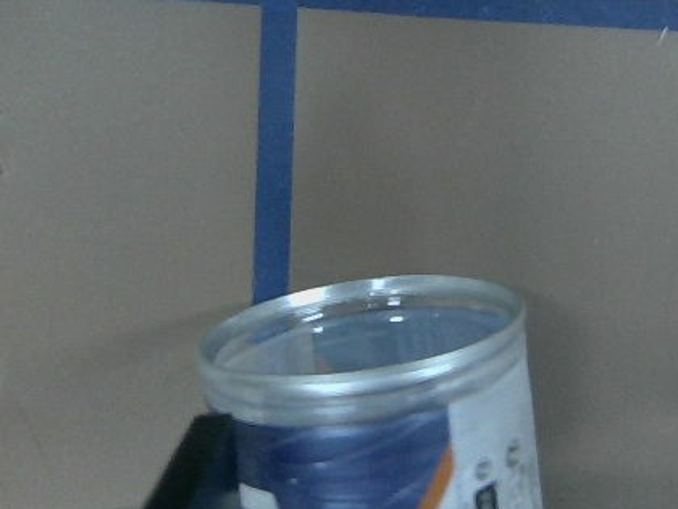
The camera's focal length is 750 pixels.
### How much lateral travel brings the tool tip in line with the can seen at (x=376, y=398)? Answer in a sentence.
Laterally, the can seen at (x=376, y=398) lies away from the gripper tips by 2 centimetres to the left.

